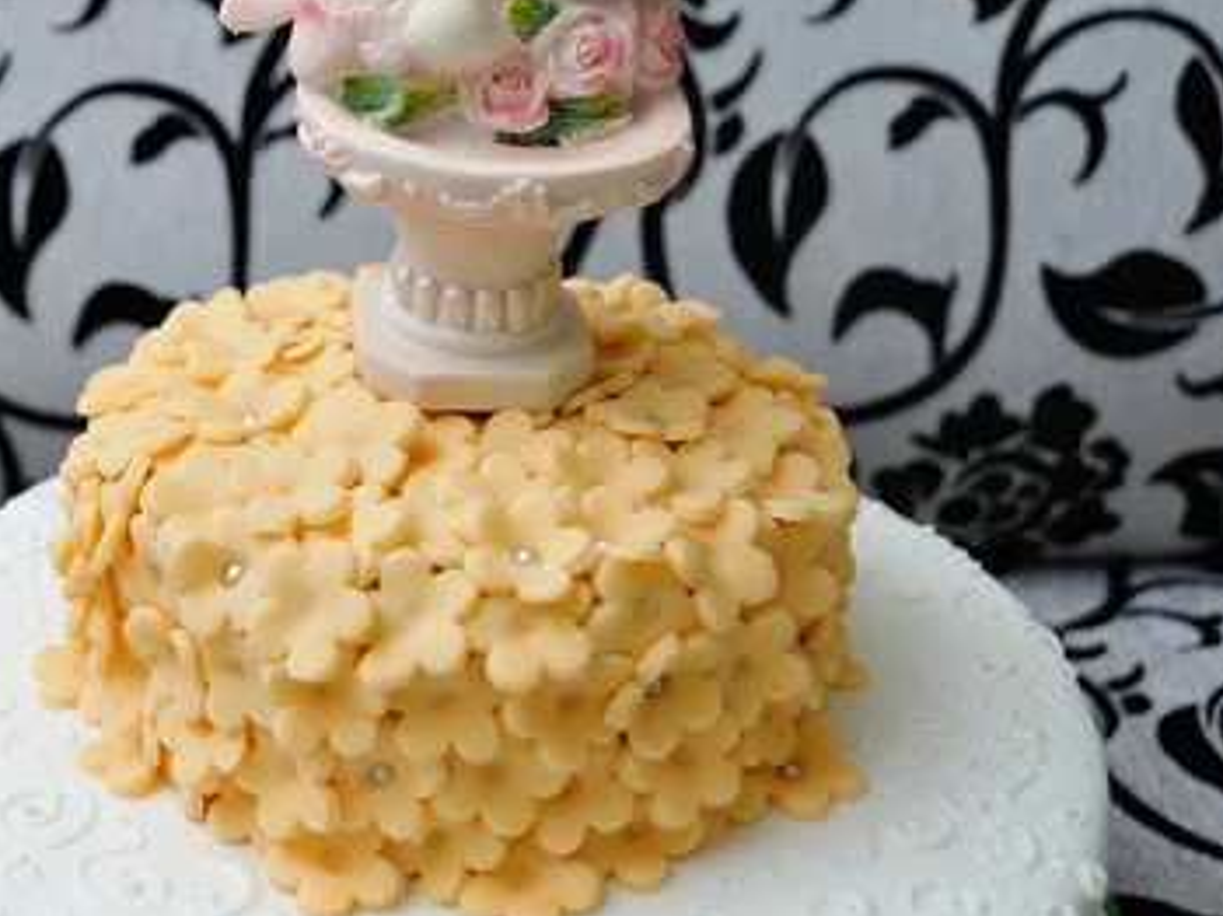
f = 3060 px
the white pedestal stand broader than 30 mm
A: No
B: Yes
-> B
Find the depth of the white pedestal stand.
A: 1221 mm
B: 499 mm
C: 780 mm
D: 319 mm
-> B
How far does the pedestal base extend at its longest?
A: 38 mm
B: 22 mm
C: 13 mm
-> A
